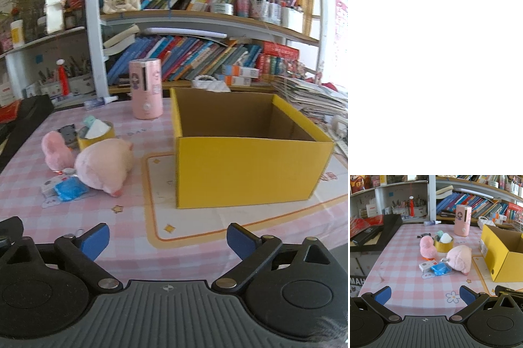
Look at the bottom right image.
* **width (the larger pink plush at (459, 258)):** 7 centimeters
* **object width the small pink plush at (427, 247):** 5 centimeters
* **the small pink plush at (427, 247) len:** 8 centimeters
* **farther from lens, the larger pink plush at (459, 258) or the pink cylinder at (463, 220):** the pink cylinder
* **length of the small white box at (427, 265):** 6 centimeters
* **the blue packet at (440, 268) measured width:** 5 centimeters
